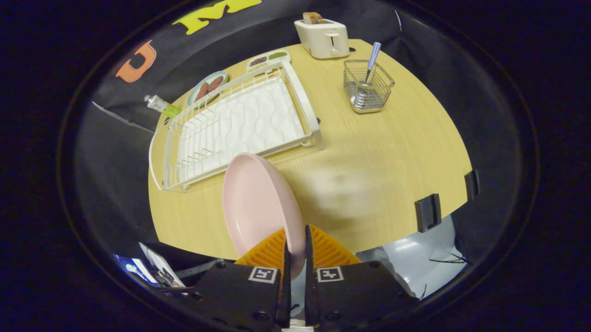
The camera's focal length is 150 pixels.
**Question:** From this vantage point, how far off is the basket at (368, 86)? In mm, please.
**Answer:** 190 millimetres

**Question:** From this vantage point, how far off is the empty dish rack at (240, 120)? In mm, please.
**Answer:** 338 millimetres

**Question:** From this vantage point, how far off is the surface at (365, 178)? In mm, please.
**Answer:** 256 millimetres

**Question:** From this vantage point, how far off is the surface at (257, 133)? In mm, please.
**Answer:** 317 millimetres

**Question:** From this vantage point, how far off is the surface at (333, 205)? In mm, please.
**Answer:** 257 millimetres

